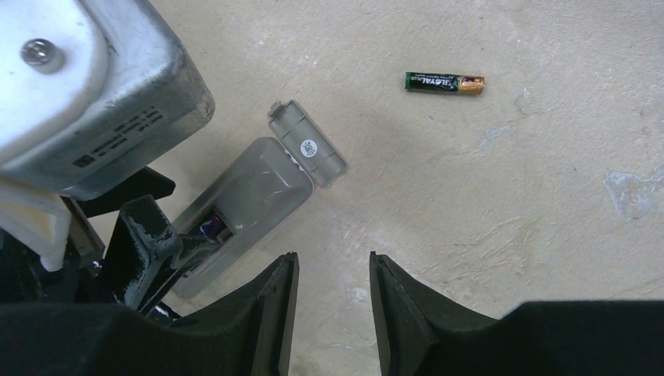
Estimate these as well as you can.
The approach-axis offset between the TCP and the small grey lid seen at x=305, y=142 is 92 mm.
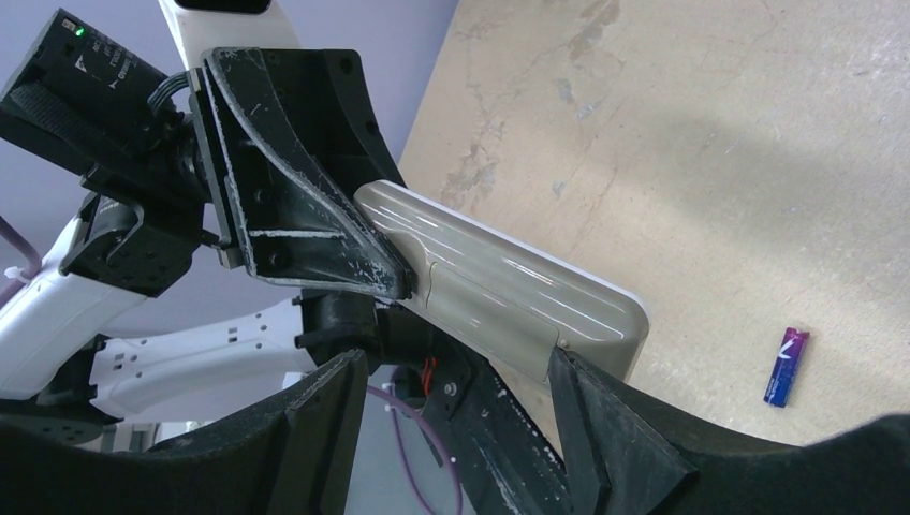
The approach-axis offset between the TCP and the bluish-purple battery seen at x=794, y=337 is 57 mm.
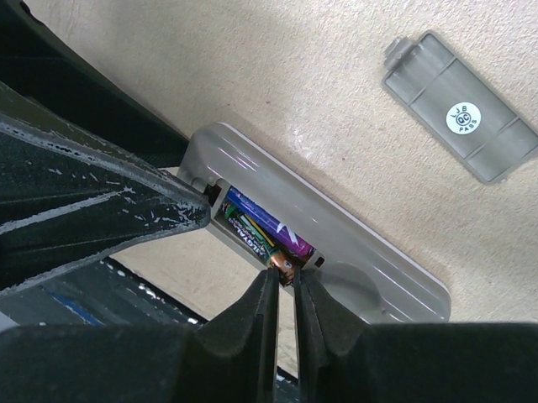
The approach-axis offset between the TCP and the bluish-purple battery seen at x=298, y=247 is 10 mm.
